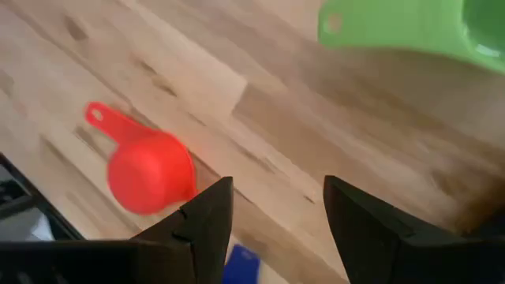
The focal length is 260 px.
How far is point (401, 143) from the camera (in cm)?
17.5
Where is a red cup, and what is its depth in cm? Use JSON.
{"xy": [150, 170], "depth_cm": 21.4}
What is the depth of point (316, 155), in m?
0.200
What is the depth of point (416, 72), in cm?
16.3
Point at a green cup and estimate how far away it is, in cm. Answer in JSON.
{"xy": [410, 28], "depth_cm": 13.1}
